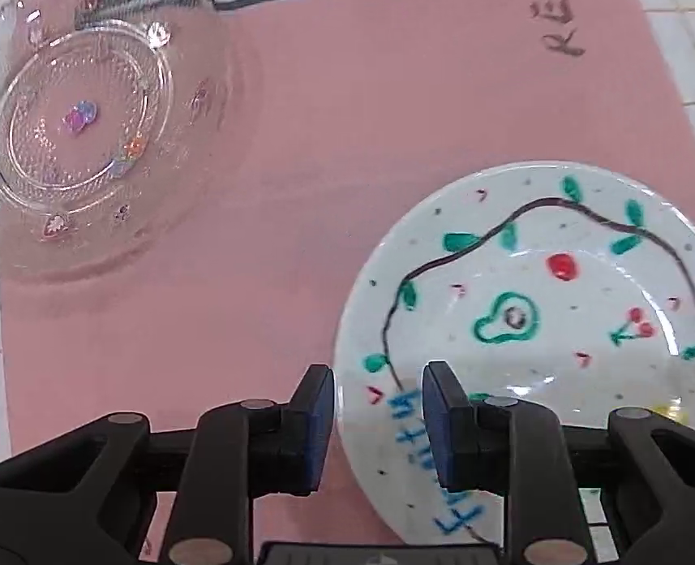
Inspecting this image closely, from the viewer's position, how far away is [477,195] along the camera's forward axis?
20.2 centimetres

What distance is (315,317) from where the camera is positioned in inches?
8.21

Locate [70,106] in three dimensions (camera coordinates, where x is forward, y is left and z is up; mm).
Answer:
(234, 120, 73)

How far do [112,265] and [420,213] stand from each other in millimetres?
116

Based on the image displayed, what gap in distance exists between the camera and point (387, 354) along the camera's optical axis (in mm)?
195

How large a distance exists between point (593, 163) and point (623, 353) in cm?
7.3

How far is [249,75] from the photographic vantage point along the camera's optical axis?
23.1 centimetres

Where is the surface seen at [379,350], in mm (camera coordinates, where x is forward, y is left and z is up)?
(195, -10, -22)

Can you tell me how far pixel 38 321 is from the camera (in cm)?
21.5

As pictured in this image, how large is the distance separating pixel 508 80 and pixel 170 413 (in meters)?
0.18

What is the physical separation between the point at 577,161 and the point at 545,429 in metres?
0.15

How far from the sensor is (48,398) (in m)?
0.21

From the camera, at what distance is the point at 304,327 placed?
0.683ft

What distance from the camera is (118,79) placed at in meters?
0.23

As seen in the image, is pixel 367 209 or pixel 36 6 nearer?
pixel 367 209

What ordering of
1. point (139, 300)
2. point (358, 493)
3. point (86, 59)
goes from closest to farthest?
point (358, 493) → point (139, 300) → point (86, 59)

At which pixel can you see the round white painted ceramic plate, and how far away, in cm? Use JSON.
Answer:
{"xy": [548, 334], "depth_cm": 19.5}

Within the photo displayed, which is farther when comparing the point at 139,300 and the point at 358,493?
the point at 139,300
